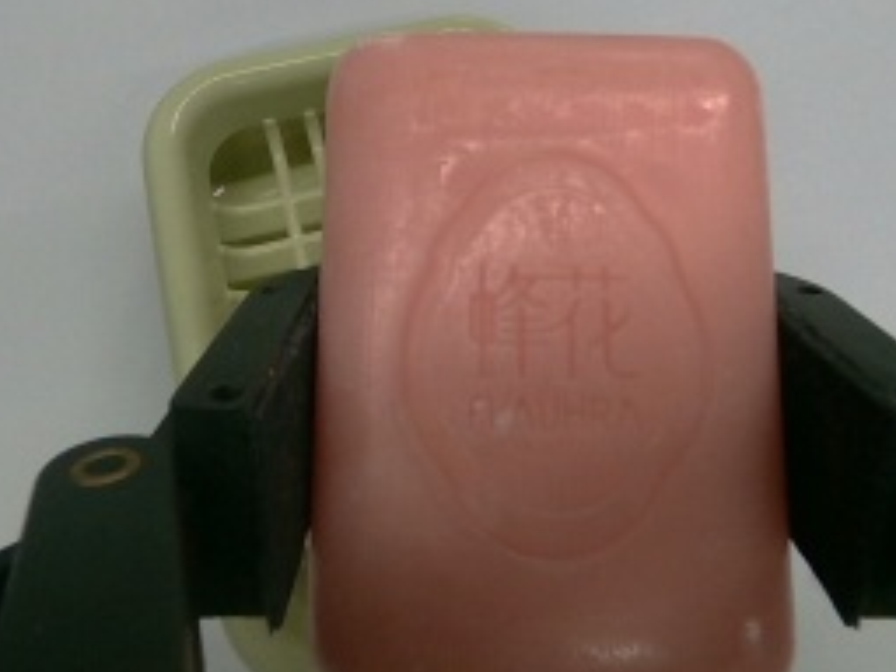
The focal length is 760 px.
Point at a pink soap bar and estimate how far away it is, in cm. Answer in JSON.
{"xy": [551, 495], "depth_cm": 7.8}
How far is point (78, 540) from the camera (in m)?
0.057
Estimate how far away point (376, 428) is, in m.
0.079
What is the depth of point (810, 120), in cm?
19.4
